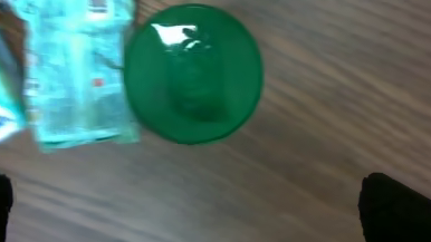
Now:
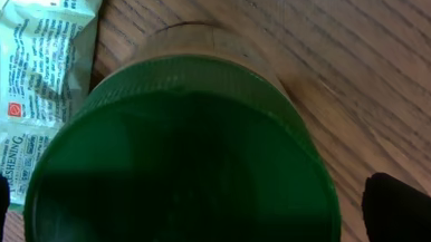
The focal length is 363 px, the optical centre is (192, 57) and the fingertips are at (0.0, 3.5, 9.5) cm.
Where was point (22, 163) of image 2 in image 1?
[108, 111]
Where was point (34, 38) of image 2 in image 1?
[101, 38]
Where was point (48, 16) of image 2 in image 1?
[106, 23]
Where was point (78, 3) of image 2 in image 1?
[121, 13]
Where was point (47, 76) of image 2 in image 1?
[112, 57]
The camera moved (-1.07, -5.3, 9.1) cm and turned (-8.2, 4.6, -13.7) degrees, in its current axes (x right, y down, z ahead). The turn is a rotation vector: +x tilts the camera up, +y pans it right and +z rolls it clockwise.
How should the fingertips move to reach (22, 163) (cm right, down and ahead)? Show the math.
In image 1: (108, 111)
Lens distortion: small
Corrected for the turn = (108, 111) rotated by (8.2, -4.6, 13.7) degrees = (73, 35)
Parallax in y = 35 - 163 = -128 px
Pixels from centre = 35 - 57 = -22 px
Depth = (focal length * move down - pixels from centre * move ahead) / parallax = (363 * (-5.3) - (-22) * 9.1) / (-128) = (-1923.9 - (-200.2)) / (-128) = -1723.7 / (-128) = 13.5 cm
Right of the camera = (x - centre x) * depth / focal length = (22 - 192) * 13.5 / 363 = -6.3 cm
Down from the camera = (y - centre y) * depth / focal length = (163 - 57) * 13.5 / 363 = 3.9 cm
Offset = (right, down, depth) - fingertips = (-6.3, 3.9, 13.5) - (0.0, 3.5, 9.5) = (-6.3, 0.4, 4.0) cm
Between the fingers? no
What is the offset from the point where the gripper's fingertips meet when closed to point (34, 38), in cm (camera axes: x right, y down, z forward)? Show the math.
In image 1: (101, 38)
Lens distortion: small
Corrected for the turn = (101, 38) rotated by (8.2, -4.6, 13.7) degrees = (81, -41)
Parallax in y = -41 - 38 = -79 px
Pixels from centre = -41 - 57 = -98 px
Depth = (focal length * move down - pixels from centre * move ahead) / parallax = (363 * (-5.3) - (-98) * 9.1) / (-79) = (-1923.9 - (-891.8)) / (-79) = -1032.1 / (-79) = 13.1 cm
Right of the camera = (x - centre x) * depth / focal length = (34 - 192) * 13.1 / 363 = -5.7 cm
Down from the camera = (y - centre y) * depth / focal length = (38 - 57) * 13.1 / 363 = -0.7 cm
Offset = (right, down, depth) - fingertips = (-5.7, -0.7, 13.1) - (0.0, 3.5, 9.5) = (-5.7, -4.2, 3.6) cm
Between the fingers? no
